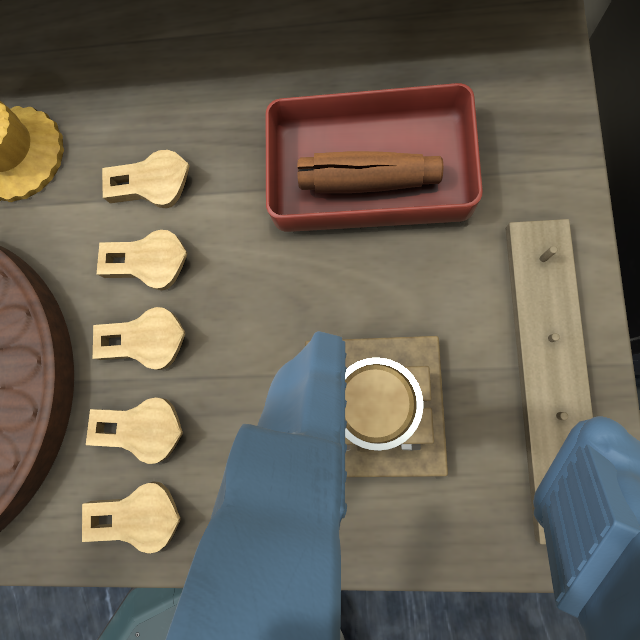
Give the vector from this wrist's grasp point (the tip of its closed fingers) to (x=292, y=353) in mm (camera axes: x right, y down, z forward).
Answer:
(-26, 7, 236)

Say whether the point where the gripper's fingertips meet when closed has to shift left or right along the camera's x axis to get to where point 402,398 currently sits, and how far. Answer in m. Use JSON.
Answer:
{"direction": "right", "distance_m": 0.022}

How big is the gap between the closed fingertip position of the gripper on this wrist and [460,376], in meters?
0.243

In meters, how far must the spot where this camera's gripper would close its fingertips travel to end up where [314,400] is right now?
0.042

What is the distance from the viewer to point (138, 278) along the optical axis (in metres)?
0.410

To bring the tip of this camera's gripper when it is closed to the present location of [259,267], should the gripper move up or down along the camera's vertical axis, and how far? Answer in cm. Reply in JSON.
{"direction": "up", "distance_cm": 6.2}

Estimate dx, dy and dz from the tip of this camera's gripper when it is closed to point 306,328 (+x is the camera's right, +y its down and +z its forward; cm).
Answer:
(-1.5, -1.3, 23.9)

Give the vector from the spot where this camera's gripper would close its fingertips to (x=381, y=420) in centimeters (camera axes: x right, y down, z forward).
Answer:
(1.5, 1.3, 0.8)

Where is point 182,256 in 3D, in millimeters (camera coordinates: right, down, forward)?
(-108, -50, 387)

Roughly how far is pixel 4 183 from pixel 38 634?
117.5 cm

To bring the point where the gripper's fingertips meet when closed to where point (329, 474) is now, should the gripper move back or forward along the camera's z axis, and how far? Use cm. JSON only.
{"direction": "back", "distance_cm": 6.5}

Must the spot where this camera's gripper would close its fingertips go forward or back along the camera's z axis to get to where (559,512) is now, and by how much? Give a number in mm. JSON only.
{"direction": "back", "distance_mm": 21}

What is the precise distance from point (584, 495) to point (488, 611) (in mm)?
1141

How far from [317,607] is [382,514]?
12.52 inches

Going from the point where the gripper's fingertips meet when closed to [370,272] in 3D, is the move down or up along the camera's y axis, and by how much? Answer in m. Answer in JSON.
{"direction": "up", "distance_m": 0.057}

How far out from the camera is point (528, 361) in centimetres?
35.5

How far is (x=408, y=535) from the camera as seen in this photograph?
35.4 cm

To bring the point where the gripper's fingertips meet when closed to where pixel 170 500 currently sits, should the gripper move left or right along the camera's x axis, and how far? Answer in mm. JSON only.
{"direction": "left", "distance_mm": 114}

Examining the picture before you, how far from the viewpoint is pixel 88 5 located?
0.465 m

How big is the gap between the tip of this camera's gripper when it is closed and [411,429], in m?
0.030
